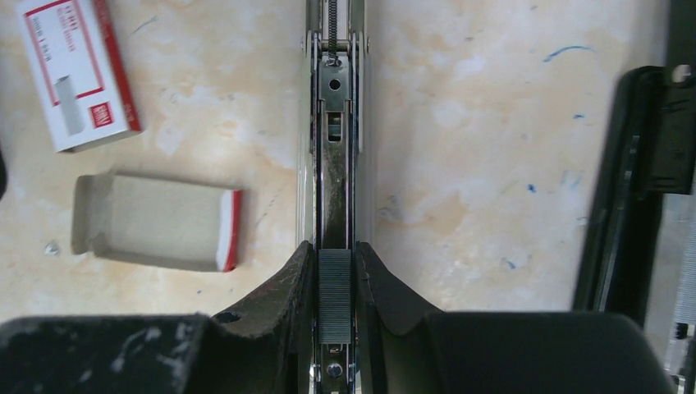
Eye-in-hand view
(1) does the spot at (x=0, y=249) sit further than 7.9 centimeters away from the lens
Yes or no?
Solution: Yes.
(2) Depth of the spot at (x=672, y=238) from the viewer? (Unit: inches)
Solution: Maybe 4.8 inches.
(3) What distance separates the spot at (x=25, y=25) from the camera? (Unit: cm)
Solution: 16.0 centimeters or so.
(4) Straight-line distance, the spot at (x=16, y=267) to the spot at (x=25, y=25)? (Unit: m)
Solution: My estimate is 0.120 meters.
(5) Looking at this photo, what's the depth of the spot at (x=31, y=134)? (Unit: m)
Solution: 0.177 meters or so.
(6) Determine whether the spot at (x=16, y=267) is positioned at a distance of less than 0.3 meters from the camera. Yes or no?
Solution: Yes.
